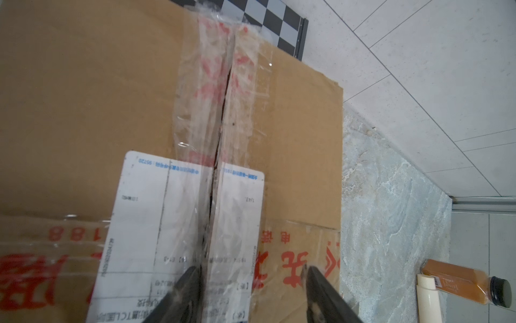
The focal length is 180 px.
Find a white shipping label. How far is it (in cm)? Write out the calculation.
Pixel: (156, 213)
Edge pixels: (107, 235), (200, 257)
Size in the image = sqrt((200 - 107)^2 + (257 - 235)^2) = 96 px
True size: about 4.4 cm
Depth = focal length * true size / size in the image = 180 * 4.4 / 96 = 8.3 cm
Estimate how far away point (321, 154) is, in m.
0.140
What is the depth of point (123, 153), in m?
0.089
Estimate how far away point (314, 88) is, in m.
0.144
